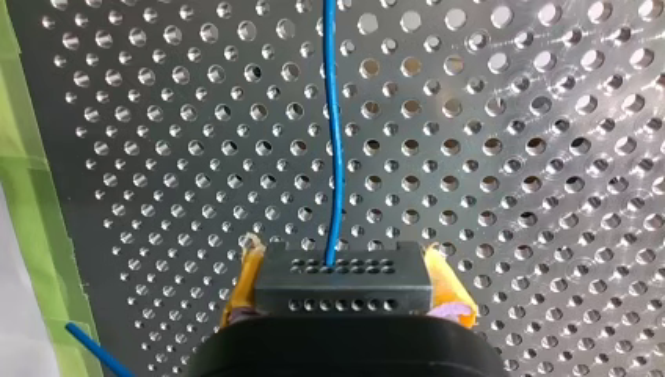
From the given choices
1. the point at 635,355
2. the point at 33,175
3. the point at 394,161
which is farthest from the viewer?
the point at 33,175

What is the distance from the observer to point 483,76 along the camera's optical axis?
0.223m

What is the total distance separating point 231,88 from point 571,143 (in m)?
0.173

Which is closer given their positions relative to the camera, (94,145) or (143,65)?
(143,65)

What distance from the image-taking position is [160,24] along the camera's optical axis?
0.789ft

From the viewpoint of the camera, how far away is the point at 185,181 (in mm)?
278

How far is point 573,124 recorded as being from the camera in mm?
225

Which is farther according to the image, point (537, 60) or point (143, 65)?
point (143, 65)

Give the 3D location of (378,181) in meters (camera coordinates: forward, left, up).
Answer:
(0.260, -0.024, 0.011)

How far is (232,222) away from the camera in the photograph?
284 mm

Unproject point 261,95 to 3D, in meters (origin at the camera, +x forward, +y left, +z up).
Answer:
(0.247, 0.038, 0.056)

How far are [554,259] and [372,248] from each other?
3.89 inches

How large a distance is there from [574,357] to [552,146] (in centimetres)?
13.3

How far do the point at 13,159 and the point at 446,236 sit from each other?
267mm

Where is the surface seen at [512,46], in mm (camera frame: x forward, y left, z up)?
(215, -81, 70)

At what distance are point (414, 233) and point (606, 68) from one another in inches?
4.76

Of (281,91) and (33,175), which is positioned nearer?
(281,91)

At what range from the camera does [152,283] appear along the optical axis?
31.7 cm

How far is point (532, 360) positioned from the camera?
0.943 ft

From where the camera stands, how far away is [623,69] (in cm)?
21.1

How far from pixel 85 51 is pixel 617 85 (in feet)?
0.872

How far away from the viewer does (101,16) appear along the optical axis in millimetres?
244

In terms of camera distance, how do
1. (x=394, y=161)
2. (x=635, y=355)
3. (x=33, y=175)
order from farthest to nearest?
(x=33, y=175)
(x=635, y=355)
(x=394, y=161)
